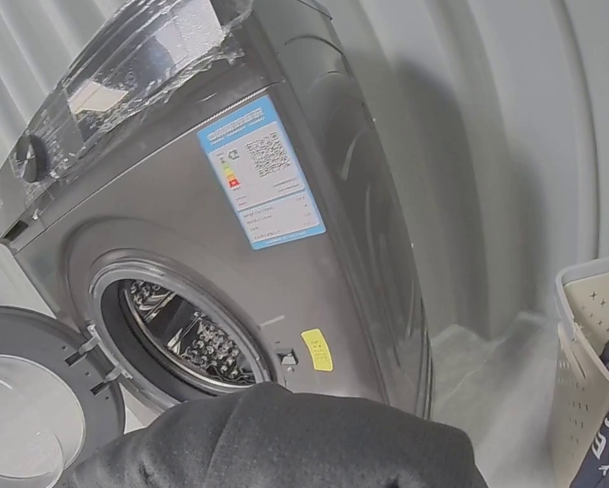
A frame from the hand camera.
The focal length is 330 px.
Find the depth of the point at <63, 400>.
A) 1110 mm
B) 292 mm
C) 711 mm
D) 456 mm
D
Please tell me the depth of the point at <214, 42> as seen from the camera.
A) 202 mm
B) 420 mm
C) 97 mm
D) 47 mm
A
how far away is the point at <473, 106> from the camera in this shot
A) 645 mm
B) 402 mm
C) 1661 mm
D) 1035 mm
A
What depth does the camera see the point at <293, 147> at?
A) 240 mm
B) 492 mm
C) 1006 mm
A
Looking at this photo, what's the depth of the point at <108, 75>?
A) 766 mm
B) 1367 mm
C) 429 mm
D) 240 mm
D
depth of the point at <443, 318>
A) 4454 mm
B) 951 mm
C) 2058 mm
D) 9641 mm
B
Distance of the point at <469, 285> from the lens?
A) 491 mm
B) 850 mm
B
